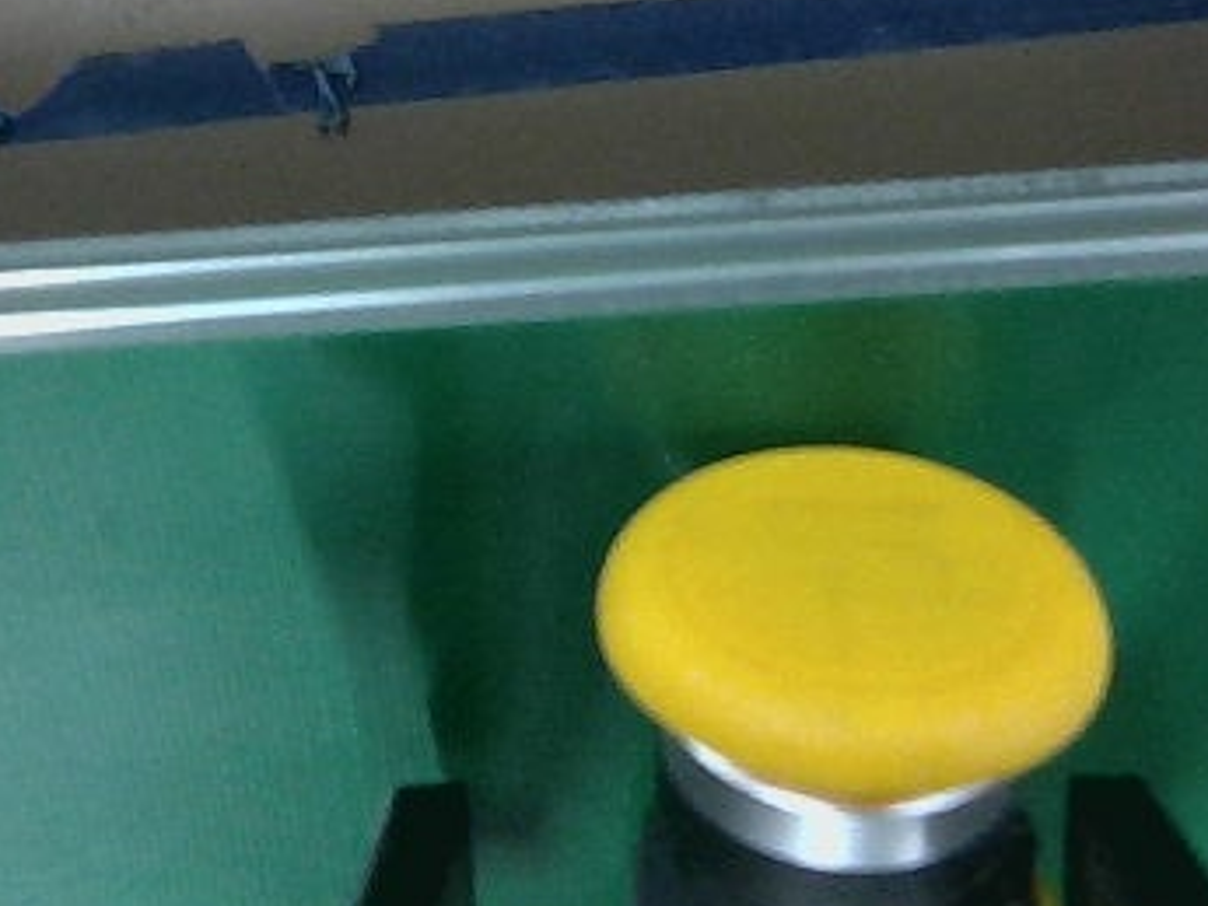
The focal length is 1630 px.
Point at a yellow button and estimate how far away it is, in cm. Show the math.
Location: (852, 620)
Opposite edges: (600, 626), (1108, 626)
Span in pixels = 1108 - 600 = 508 px
Actual span ~ 4.1 cm
Distance from the camera = focal length * actual span / span in pixels = 1630 * 4.1 / 508 = 13.2 cm
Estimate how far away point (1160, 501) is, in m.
0.149
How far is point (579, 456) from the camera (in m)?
0.145
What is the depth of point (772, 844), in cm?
12.9
